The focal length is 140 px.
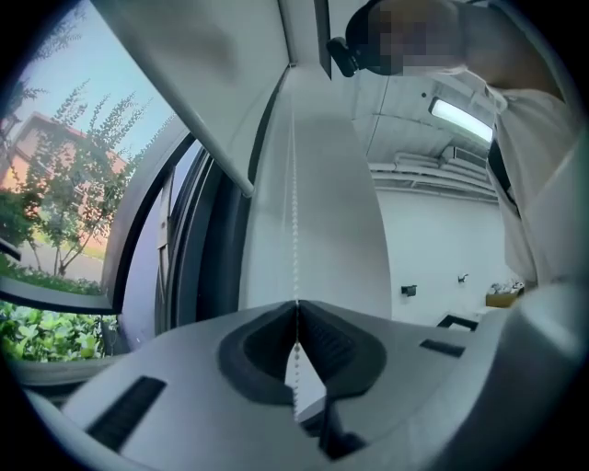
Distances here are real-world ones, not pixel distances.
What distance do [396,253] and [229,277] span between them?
206.3 cm

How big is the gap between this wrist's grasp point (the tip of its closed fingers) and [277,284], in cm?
9.7

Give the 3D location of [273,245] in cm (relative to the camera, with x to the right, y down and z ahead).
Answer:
(-3.4, 1.7, 21.8)

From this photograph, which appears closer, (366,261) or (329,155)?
(366,261)

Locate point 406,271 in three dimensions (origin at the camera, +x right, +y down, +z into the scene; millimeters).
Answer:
(1481, 500, 1527)

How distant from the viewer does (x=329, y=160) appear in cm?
25.3

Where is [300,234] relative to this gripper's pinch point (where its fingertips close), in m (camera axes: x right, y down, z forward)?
(0.001, -0.054, 0.106)

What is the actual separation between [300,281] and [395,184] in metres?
2.388

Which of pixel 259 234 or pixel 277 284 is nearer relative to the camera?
pixel 277 284

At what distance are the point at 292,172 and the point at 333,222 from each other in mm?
130

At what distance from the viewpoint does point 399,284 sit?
1491 mm

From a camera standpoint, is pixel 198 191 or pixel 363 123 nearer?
pixel 198 191

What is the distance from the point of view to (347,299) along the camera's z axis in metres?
0.175

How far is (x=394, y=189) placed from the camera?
1842 millimetres

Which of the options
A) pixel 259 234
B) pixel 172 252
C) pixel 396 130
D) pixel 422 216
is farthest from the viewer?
pixel 422 216

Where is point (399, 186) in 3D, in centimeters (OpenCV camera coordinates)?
(164.5, -75.8, 181.3)

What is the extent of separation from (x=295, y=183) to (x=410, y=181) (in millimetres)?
2433

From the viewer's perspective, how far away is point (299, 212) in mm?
228

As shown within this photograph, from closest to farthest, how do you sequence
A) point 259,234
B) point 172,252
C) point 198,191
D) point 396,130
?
1. point 172,252
2. point 198,191
3. point 259,234
4. point 396,130

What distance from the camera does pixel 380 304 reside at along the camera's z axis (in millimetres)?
164

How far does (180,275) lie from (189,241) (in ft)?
0.143

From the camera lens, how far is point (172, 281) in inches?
5.26

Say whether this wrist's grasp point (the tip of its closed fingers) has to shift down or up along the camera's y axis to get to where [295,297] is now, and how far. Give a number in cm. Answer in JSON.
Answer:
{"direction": "down", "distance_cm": 3.7}

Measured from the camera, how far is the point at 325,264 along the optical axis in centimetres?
19.6

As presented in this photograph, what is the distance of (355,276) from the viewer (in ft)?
0.601

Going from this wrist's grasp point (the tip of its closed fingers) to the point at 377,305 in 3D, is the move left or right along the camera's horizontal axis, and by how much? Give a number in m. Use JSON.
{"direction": "right", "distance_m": 0.108}

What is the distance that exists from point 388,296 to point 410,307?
6.534ft
